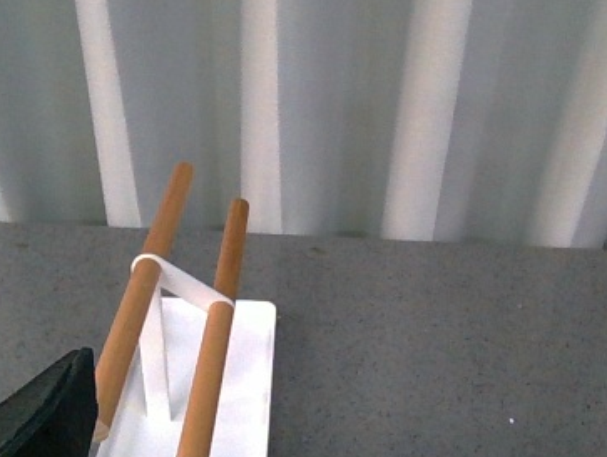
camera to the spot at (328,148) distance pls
About 652 mm.
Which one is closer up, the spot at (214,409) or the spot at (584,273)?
Pretty sure it's the spot at (214,409).
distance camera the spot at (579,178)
Somewhere near 650 mm.
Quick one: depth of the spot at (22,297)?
That's 576 mm.
